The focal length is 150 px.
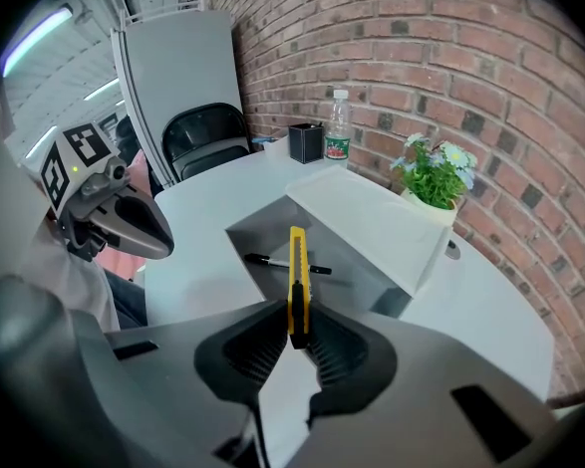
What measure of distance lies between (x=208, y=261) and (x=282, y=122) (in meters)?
0.656

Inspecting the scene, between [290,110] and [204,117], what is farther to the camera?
[204,117]

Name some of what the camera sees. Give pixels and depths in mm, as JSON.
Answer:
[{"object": "yellow utility knife", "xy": [296, 271], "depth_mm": 132}, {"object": "potted plant", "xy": [435, 175], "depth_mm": 175}, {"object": "box", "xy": [256, 226], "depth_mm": 249}, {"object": "black chair", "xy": [205, 130], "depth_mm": 591}]

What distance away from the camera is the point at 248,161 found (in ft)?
1.788

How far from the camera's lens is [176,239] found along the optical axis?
11.74 inches

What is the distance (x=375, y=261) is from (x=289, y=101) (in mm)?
661

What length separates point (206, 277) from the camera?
23.5 cm

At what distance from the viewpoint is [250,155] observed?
590mm

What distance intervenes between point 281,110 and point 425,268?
0.747 m

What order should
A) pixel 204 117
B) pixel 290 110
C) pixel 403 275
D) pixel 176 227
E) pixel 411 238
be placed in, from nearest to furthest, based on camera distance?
pixel 403 275
pixel 411 238
pixel 176 227
pixel 290 110
pixel 204 117

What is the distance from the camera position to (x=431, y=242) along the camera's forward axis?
0.156 meters

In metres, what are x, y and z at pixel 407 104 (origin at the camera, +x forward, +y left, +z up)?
(0.211, -0.250, 0.287)

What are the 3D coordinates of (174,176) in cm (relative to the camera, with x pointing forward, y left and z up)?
(64.3, 61.3, 28.9)

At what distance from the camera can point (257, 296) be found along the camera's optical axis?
210mm

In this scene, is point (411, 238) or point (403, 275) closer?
point (403, 275)

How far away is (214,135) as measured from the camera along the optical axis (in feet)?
2.069

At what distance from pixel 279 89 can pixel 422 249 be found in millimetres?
744

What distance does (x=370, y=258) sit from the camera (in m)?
0.158
